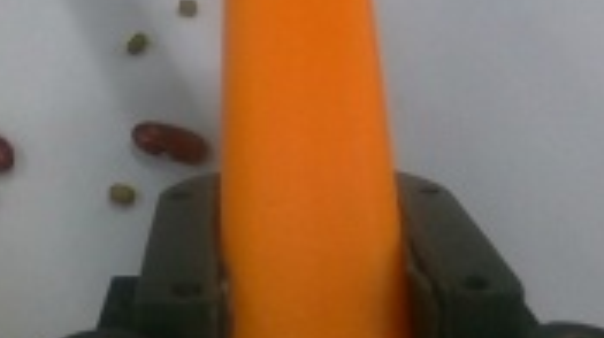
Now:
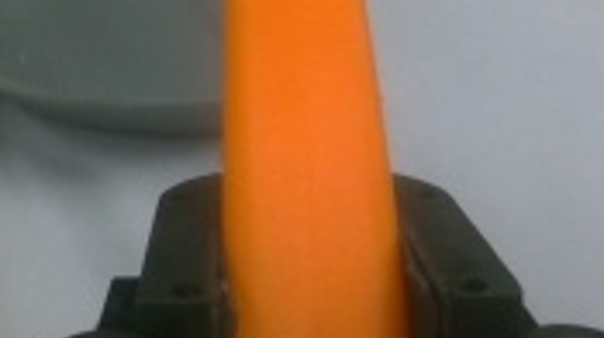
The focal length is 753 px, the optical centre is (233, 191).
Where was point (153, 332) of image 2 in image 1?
on the gripper
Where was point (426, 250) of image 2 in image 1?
on the gripper
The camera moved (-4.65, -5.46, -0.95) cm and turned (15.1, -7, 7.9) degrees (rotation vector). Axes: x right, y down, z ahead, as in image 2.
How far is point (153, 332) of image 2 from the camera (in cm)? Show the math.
Same point in image 1: it moves with the camera, so can't triangulate
Depth ≈ 7.5 cm
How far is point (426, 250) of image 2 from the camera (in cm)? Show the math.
Same point in image 1: it moves with the camera, so can't triangulate
Depth ≈ 8.3 cm
